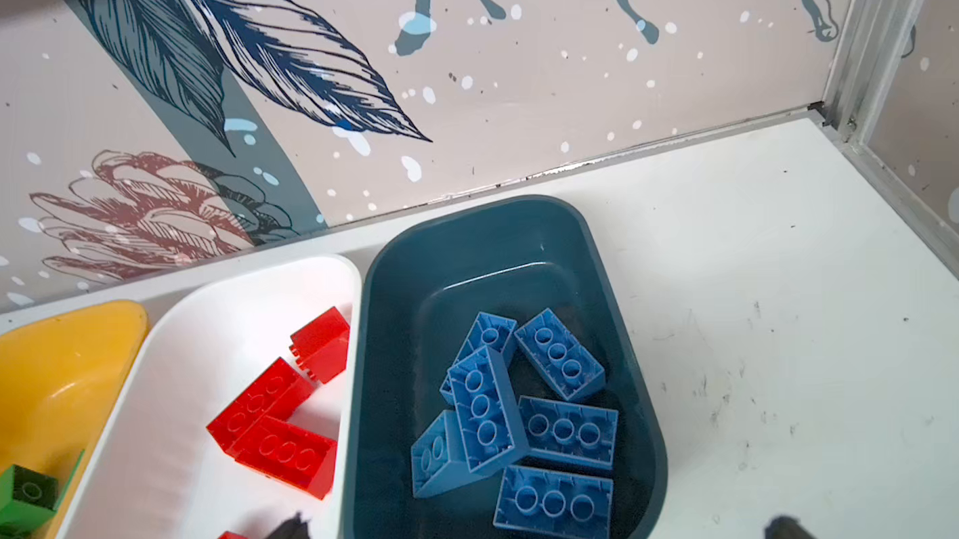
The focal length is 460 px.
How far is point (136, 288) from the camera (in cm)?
47.5
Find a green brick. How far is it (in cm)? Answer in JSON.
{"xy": [23, 504], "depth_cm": 30.9}
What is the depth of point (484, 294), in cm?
37.9
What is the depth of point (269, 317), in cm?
37.8
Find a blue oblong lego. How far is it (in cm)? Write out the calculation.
Position in the image: (551, 504)
Endpoints: (499, 498), (610, 514)
Apparent span = √((610 - 499)² + (514 - 498)²) = 112 px
Real span ≈ 6.4 cm
Depth = focal length × real span / apparent span = 460 × 6.4 / 112 = 26.3 cm
